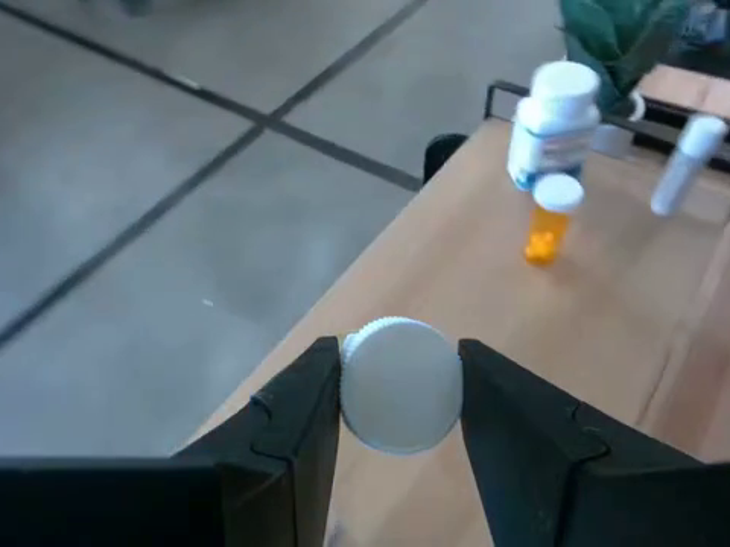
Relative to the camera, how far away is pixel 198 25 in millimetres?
2770

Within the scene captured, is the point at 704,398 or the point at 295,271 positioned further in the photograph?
the point at 295,271

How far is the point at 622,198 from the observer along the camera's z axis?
36.3 centimetres

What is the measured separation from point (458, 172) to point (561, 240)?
0.329ft

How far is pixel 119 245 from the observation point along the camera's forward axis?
5.809 feet

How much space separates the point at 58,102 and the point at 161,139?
2.431 feet

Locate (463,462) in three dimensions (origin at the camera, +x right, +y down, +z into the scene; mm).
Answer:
(52, 101, 261)

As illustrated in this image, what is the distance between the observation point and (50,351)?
1.520 m

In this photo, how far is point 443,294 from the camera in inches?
12.89

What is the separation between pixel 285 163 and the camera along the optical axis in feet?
6.422

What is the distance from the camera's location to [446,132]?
78.01 inches

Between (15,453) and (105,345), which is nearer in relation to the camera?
(15,453)

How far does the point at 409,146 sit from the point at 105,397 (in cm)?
137.4

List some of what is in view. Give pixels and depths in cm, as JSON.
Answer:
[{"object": "white cap", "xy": [399, 385], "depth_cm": 9.1}]

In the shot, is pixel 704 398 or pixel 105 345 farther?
pixel 105 345

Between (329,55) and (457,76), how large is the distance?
0.657 meters

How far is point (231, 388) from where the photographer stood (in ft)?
4.546

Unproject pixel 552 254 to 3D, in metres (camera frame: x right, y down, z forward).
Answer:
(0.125, -0.013, 0.329)
